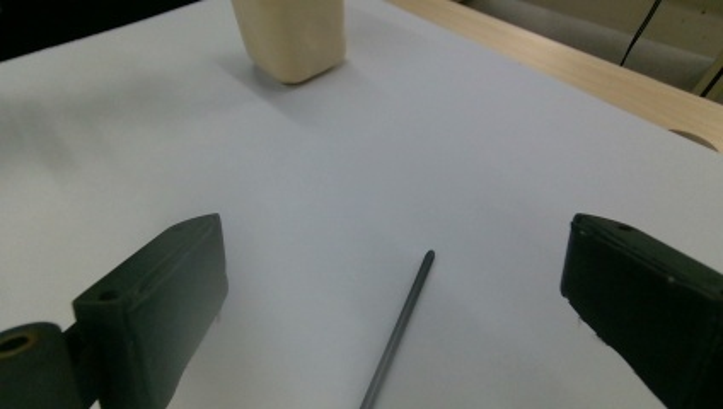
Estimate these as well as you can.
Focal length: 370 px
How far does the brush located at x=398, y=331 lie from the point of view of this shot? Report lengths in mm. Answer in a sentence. The estimated depth of the brush located at x=398, y=331 from the camera is 199 millimetres.
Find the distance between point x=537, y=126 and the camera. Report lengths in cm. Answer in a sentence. The distance between the lens and point x=537, y=126 is 30.1 centimetres.
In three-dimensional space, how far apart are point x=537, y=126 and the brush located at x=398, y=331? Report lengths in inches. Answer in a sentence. As the crow flies, point x=537, y=126 to the brush located at x=398, y=331 is 8.2 inches.
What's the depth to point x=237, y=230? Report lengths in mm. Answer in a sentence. The camera sees point x=237, y=230 at a depth of 251 millimetres.
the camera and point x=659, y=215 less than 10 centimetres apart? no
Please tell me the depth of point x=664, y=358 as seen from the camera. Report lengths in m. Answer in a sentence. Point x=664, y=358 sits 0.066 metres from the camera.
